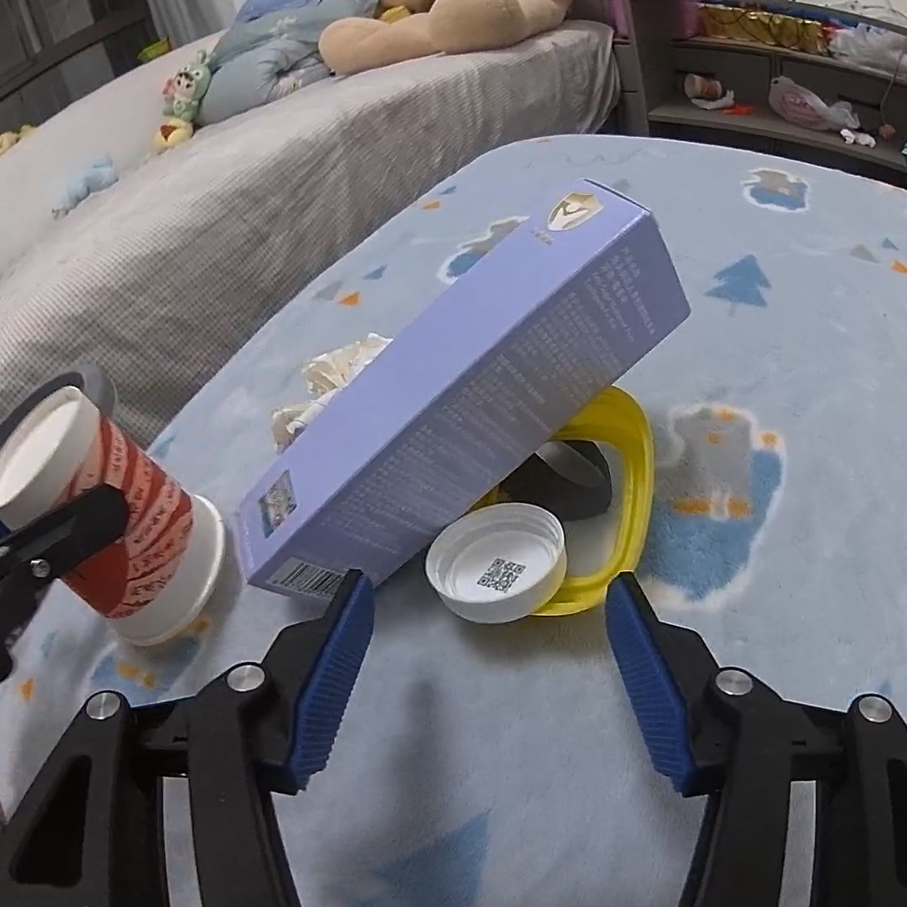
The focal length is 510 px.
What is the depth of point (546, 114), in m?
0.918
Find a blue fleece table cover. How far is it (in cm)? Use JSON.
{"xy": [902, 416], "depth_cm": 16.5}
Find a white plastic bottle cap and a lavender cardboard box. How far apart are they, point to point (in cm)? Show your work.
White plastic bottle cap: pixel (496, 565), depth ≈ 13.8 cm
Lavender cardboard box: pixel (579, 292), depth ≈ 12.1 cm
Gap in the image plane ≈ 7.3 cm
Depth gap = 13.8 - 12.1 = 1.7 cm
Total distance = √(gap in the image plane² + depth gap²) = √(7.3² + 1.7²) = 7.5 cm
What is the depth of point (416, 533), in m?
0.155
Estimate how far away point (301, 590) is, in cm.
14.9
